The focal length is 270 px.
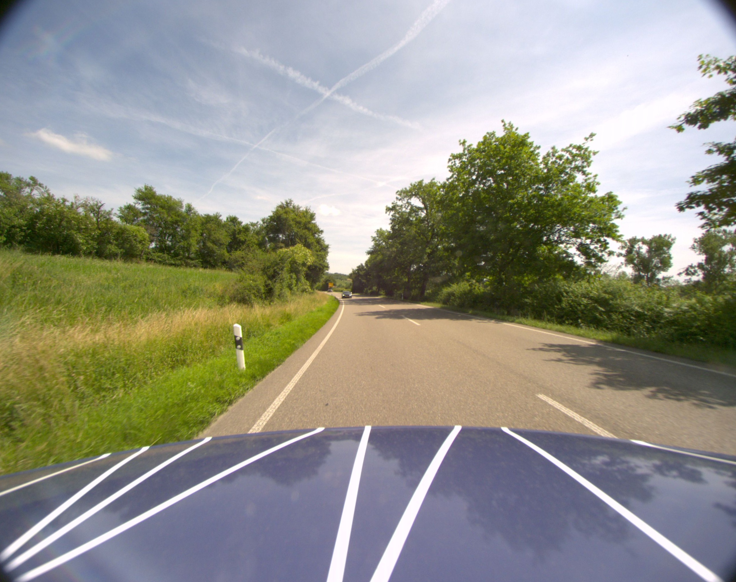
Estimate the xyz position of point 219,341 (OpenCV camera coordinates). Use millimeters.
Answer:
(-4286, 1453, 7692)

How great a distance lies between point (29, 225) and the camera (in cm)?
2067

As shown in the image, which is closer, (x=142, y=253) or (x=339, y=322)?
(x=339, y=322)

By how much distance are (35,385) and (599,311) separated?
14653mm

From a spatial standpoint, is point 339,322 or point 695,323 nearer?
point 695,323

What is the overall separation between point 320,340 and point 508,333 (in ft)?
22.0

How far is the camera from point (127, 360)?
16.6 ft

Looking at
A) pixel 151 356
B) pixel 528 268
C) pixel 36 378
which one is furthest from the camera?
pixel 528 268

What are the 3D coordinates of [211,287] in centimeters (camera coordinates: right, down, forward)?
(-894, -18, 1520)

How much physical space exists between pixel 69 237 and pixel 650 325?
3723cm

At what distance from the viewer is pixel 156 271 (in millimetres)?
15457

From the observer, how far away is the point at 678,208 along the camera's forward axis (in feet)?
21.8

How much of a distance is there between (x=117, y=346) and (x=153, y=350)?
65 cm

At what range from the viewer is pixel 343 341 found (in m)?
8.97

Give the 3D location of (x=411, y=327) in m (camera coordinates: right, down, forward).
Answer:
(1.91, 1.59, 11.65)

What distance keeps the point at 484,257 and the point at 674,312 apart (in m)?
10.2

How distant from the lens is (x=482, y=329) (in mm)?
10652

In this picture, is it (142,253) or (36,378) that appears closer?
(36,378)

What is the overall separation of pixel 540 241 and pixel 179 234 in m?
40.1

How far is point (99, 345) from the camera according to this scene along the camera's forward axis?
16.0 feet

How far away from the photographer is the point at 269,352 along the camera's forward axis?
22.1ft

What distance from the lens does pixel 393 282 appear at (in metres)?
54.5

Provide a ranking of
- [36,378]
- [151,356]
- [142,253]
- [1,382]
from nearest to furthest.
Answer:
[36,378] → [1,382] → [151,356] → [142,253]
